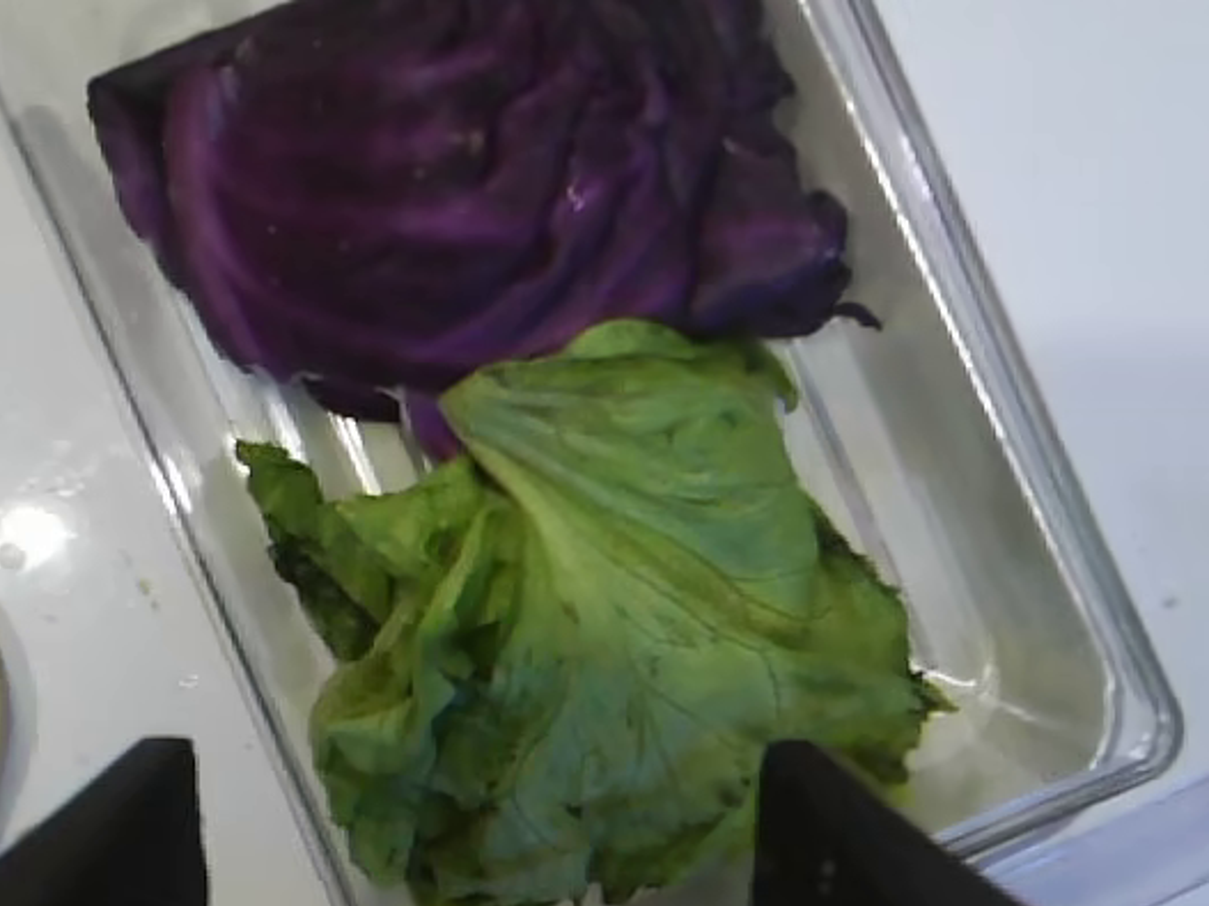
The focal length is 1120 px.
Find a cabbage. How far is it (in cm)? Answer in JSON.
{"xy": [476, 193], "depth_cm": 18.3}
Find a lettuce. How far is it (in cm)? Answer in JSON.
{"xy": [602, 645], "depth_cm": 19.2}
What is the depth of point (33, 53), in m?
0.226
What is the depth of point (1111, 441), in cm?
23.3
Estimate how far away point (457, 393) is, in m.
0.192
